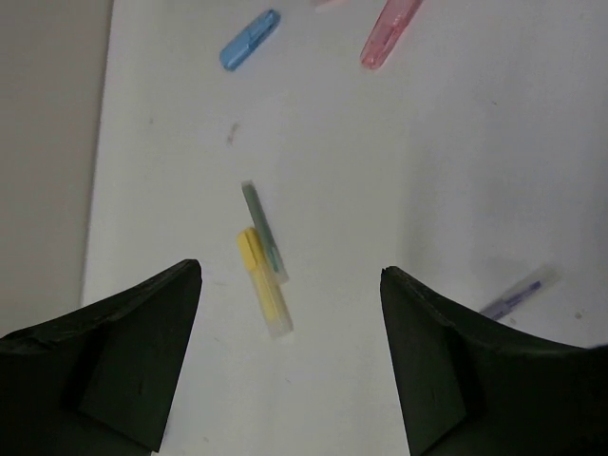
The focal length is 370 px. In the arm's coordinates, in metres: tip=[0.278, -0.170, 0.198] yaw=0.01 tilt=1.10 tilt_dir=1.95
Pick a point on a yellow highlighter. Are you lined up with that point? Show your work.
Yellow highlighter: pixel (264, 294)
Going straight down, the gripper lands at: (430, 272)
Offset right in the image ≈ -0.163 m
Offset up in the image ≈ -0.024 m
Image right, in the arm's axes = (cos(yaw), sin(yaw)) = (cos(0.01), sin(0.01)) = (1.000, 0.010)
Image up, in the arm's axes = (-sin(yaw), cos(yaw)) = (-0.010, 1.000)
Move = offset right × image right + offset up × image up = -0.163 × (1.000, 0.010) + (-0.024) × (-0.010, 1.000) = (-0.163, -0.026) m
Target = tip + move = (0.278, -0.170) + (-0.163, -0.026) = (0.115, -0.196) m
Length of the move = √((-0.163)² + (-0.026)²) = 0.165 m
Lined up (within 0.02 m)? 0.165 ≥ 0.02, so no
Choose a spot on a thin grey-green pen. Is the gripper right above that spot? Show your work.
Thin grey-green pen: pixel (262, 228)
Going straight down, the gripper lands at: (430, 272)
Offset right in the image ≈ -0.171 m
Offset up in the image ≈ 0.045 m
Image right, in the arm's axes = (cos(yaw), sin(yaw)) = (cos(0.01), sin(0.01)) = (1.000, 0.010)
Image up, in the arm's axes = (-sin(yaw), cos(yaw)) = (-0.010, 1.000)
Move = offset right × image right + offset up × image up = -0.171 × (1.000, 0.010) + 0.045 × (-0.010, 1.000) = (-0.171, 0.043) m
Target = tip + move = (0.278, -0.170) + (-0.171, 0.043) = (0.107, -0.127) m
Length of the move = √((-0.171)² + 0.043²) = 0.176 m
Lined up (within 0.02 m)? 0.176 ≥ 0.02, so no
